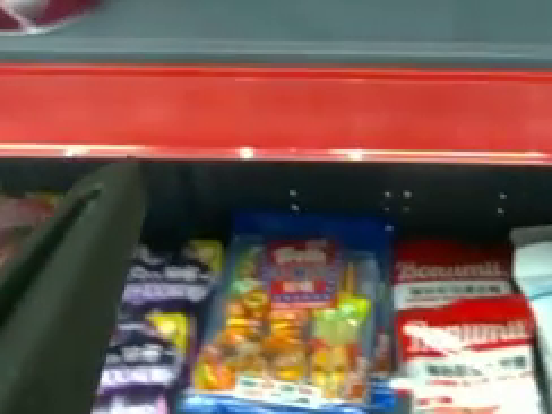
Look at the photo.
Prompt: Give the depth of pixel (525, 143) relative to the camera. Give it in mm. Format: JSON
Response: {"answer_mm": 314}

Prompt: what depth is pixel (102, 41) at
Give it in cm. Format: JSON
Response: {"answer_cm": 34.4}

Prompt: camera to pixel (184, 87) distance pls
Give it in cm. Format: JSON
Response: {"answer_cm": 33.0}

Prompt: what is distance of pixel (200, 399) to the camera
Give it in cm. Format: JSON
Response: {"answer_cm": 65.2}

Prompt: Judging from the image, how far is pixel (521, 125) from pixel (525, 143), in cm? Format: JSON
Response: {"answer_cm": 0.9}

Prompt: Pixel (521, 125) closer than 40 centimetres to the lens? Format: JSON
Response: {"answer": true}

